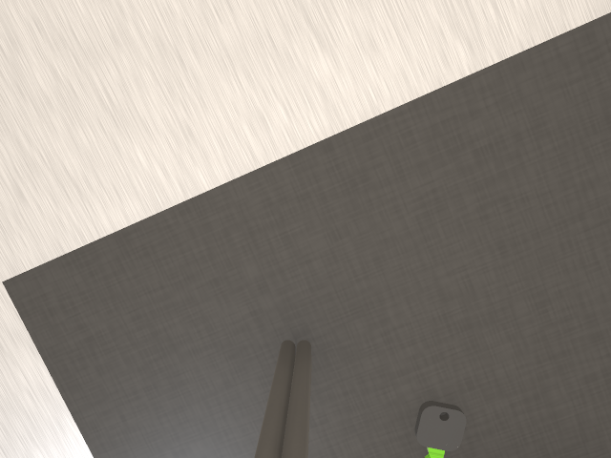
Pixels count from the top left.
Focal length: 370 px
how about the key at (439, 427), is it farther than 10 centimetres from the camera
Yes
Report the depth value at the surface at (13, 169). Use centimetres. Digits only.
15.6
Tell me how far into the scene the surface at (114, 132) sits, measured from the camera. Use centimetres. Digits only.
15.2
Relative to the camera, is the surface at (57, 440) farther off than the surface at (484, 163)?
Yes
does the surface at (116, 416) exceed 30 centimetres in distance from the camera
No
